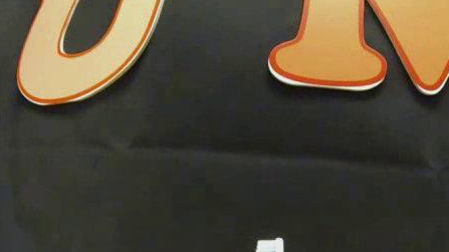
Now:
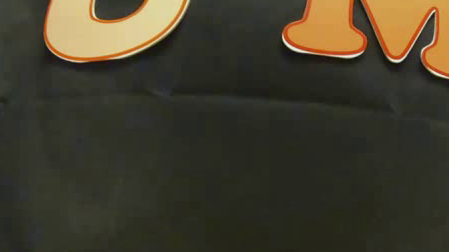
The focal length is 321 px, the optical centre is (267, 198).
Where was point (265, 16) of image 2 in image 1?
[249, 39]
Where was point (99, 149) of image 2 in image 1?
[59, 207]
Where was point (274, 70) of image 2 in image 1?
[261, 110]
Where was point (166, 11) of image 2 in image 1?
[129, 40]
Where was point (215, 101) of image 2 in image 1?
[184, 153]
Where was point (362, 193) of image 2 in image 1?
out of view
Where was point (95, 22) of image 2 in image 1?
[62, 57]
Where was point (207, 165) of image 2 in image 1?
[173, 237]
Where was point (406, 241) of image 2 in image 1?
out of view
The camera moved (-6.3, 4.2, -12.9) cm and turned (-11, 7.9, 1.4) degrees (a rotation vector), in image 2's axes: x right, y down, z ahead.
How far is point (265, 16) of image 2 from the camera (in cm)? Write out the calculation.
In image 1: (249, 39)
Lens distortion: too large to triangulate
Depth ≈ 39.6 cm
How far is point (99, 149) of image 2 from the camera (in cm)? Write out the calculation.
In image 1: (59, 207)
Lens distortion: too large to triangulate
Depth ≈ 44.5 cm
